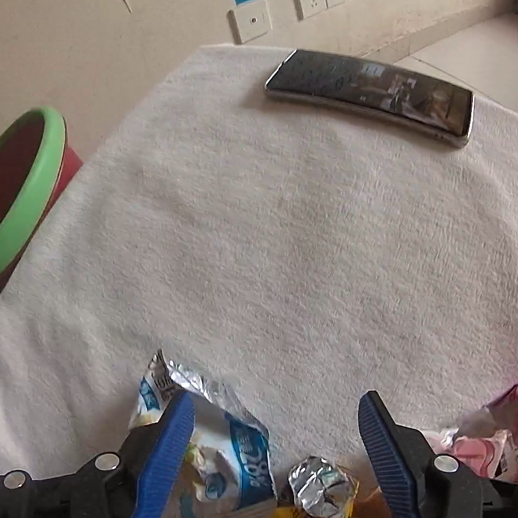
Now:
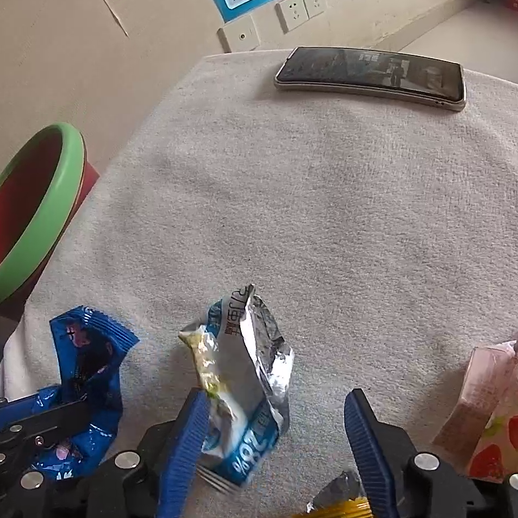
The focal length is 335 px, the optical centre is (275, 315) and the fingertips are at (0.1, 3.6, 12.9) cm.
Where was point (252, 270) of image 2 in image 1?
[204, 310]
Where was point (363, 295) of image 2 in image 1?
[309, 355]
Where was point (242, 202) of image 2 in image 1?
[205, 230]
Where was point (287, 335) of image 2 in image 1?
[228, 385]
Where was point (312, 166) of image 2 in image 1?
[283, 198]
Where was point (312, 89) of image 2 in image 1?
[303, 103]
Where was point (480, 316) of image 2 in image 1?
[428, 394]
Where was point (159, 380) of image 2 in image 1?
[110, 406]
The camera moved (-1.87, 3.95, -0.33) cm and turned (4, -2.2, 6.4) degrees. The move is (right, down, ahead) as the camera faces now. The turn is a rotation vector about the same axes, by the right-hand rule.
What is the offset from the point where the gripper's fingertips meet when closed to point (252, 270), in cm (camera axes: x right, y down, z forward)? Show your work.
In image 1: (204, 310)
Lens distortion: small
Without the rotation = (204, 310) rotated by (-4, 2.2, -6.4) degrees = (218, 341)
Shift in y = 341 - 270 = 71 px
Pixels from centre = 341 - 315 = 26 px
Depth = (focal length × move down - pixels from centre × move ahead) / shift = (335 × 3.95 - 26 × (-0.33)) / 71 = (1323.25 - (-8.58)) / 71 = 1331.83 / 71 = 18.8 cm
Right of the camera = (x - centre x) × depth / focal length = (252 - 275) × 18.8 / 335 = -1.3 cm
Down from the camera = (y - centre y) × depth / focal length = (270 - 315) × 18.8 / 335 = -2.5 cm
Offset = (right, down, depth) - fingertips = (-1.3, -2.5, 18.8) - (0.1, 3.6, 12.9) = (-1.4, -6.1, 5.9) cm
Would closing now pinch that exact spot? no
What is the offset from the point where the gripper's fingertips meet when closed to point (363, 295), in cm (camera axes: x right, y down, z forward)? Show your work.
In image 1: (309, 355)
Lens distortion: small
Without the rotation = (309, 355) rotated by (-4, 2.2, -6.4) degrees = (328, 374)
Shift in y = 374 - 295 = 79 px
Pixels from centre = 374 - 315 = 59 px
Depth = (focal length × move down - pixels from centre × move ahead) / shift = (335 × 3.95 - 59 × (-0.33)) / 79 = (1323.25 - (-19.47)) / 79 = 1342.72 / 79 = 17.0 cm
Right of the camera ≈ 4.6 cm
Down from the camera ≈ -1.1 cm
Offset = (right, down, depth) - fingertips = (4.6, -1.1, 17.0) - (0.1, 3.6, 12.9) = (4.5, -4.7, 4.1) cm
Would closing now pinch that exact spot? no
